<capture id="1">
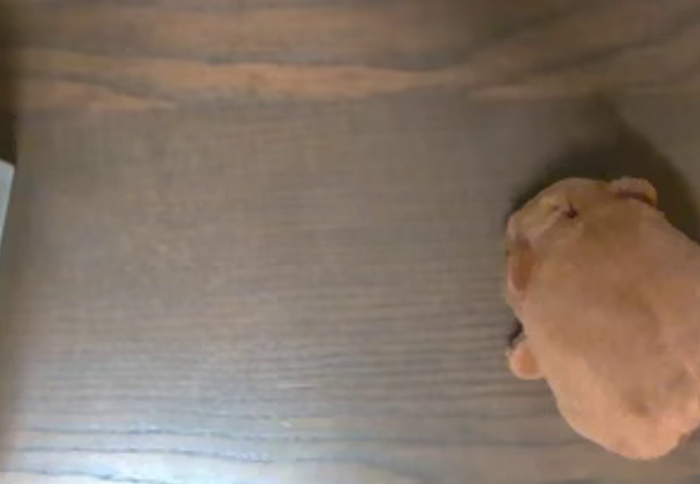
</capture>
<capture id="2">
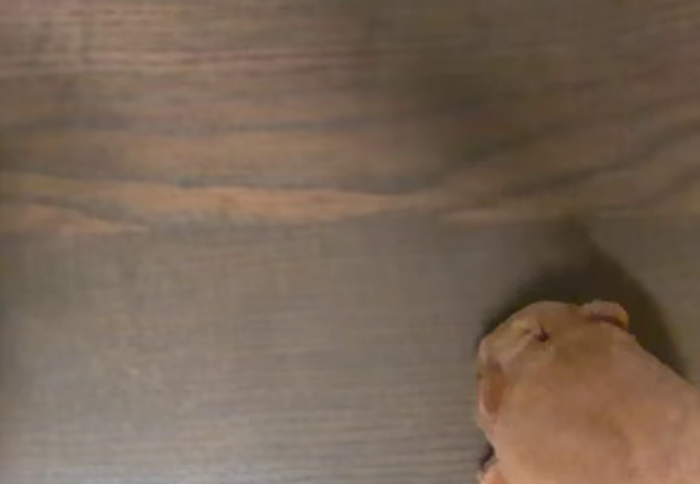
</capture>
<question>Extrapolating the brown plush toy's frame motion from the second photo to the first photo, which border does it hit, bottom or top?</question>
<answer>top</answer>
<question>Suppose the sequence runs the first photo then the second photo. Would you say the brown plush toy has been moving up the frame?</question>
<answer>no</answer>
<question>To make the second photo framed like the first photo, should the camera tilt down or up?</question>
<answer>down</answer>
